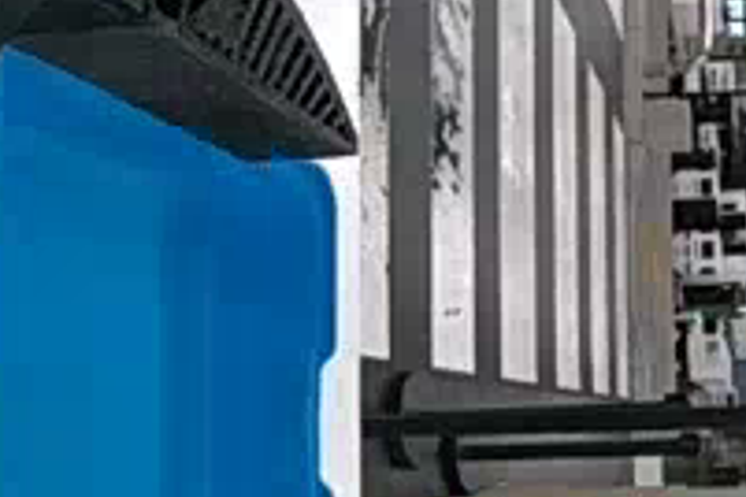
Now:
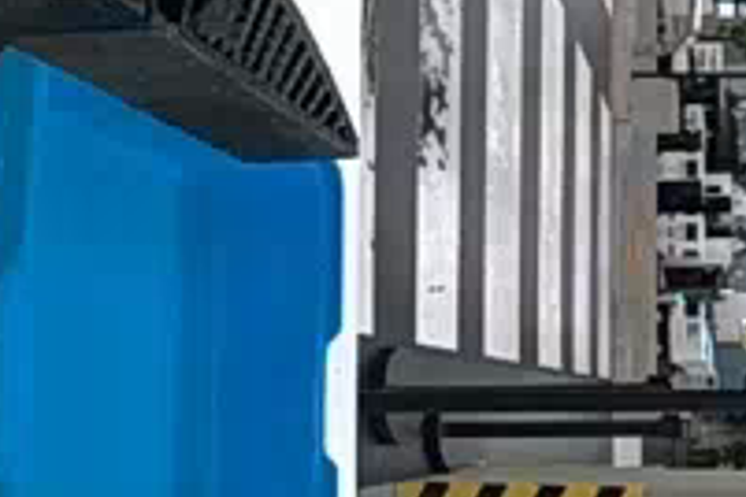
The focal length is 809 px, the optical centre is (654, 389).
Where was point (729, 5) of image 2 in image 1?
[739, 24]
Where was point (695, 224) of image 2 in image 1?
[711, 242]
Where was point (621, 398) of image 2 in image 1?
[639, 417]
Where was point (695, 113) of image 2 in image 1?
[708, 131]
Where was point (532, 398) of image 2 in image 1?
[549, 420]
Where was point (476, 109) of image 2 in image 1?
[489, 131]
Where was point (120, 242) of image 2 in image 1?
[100, 263]
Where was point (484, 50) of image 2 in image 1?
[495, 73]
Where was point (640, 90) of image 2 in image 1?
[653, 111]
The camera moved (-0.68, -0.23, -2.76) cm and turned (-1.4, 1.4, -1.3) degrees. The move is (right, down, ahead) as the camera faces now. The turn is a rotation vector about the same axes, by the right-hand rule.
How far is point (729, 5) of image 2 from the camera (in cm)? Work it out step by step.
In image 1: (739, 24)
Lens distortion: small
Without the rotation = (739, 24) rotated by (1.4, -1.4, 1.3) degrees = (728, 3)
Disparity in y = 3 − 5 = -2 px, too small to triangulate
Estimated depth ≈ 933.3 cm
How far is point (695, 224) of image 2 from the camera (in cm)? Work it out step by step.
In image 1: (711, 242)
Lens distortion: small
Without the rotation = (711, 242) rotated by (1.4, -1.4, 1.3) degrees = (695, 223)
Disparity in y = 223 − 224 = -1 px, too small to triangulate
Estimated depth ≈ 986.6 cm
